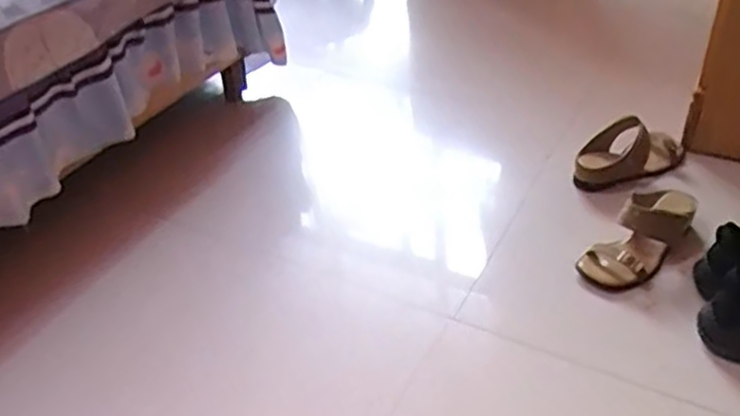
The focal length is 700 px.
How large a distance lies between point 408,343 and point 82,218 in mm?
582

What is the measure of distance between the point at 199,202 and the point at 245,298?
9.70 inches

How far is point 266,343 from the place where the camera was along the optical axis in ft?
3.47

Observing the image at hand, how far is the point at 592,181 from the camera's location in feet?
4.17

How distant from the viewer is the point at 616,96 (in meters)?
2.33

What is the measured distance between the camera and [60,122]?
1144 millimetres

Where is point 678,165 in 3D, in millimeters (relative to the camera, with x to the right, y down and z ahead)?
(569, -78, 1295)

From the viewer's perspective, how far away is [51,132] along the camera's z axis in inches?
44.84

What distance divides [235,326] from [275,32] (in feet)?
2.36

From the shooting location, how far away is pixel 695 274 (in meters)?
1.04

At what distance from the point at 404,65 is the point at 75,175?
1456 mm

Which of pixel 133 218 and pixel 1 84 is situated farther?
pixel 133 218

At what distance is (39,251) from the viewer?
44.19 inches

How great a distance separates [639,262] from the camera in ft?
3.45

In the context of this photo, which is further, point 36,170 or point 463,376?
point 36,170

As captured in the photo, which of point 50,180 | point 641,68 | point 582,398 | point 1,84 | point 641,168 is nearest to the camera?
point 582,398

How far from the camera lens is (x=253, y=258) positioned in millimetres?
1227

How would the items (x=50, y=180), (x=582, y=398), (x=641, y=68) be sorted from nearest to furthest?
(x=582, y=398) < (x=50, y=180) < (x=641, y=68)

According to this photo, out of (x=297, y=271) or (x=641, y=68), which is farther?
(x=641, y=68)

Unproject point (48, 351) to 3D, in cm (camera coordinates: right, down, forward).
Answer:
(-46.9, 21.0, 102.7)

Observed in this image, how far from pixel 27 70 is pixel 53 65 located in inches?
1.75

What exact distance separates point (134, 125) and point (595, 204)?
0.86m

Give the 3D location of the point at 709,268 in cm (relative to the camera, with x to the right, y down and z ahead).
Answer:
(49.4, 8.8, 102.3)
